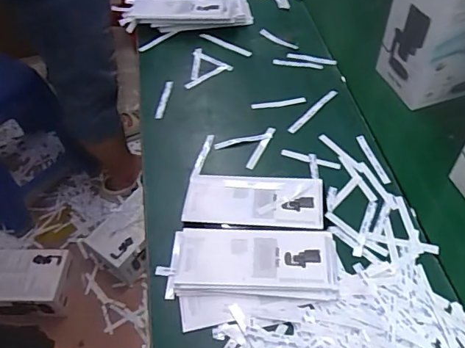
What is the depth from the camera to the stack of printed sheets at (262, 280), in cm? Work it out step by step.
Edge pixels: (172, 281), (336, 254)
Physical span across the line of sight ≈ 19.6 cm
Span in pixels = √((336 − 172)² + (281 − 254)²) = 166 px
Focal length ≈ 450 px
Depth = focal length × physical span / span in pixels = 450 × 19.6 / 166 = 53.1 cm
